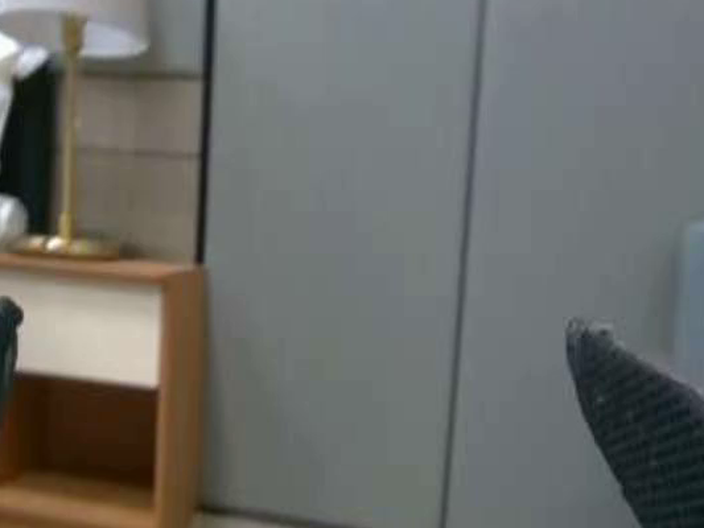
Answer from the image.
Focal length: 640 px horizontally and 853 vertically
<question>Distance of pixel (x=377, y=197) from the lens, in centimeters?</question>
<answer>135.6</answer>
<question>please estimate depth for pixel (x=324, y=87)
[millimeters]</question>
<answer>1353</answer>
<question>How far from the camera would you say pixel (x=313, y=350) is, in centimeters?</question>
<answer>137.6</answer>
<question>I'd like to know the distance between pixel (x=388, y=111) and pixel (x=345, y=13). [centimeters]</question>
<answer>17.0</answer>
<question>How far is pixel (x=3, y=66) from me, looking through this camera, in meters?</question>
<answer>1.275</answer>
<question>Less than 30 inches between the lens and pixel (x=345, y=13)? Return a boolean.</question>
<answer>false</answer>
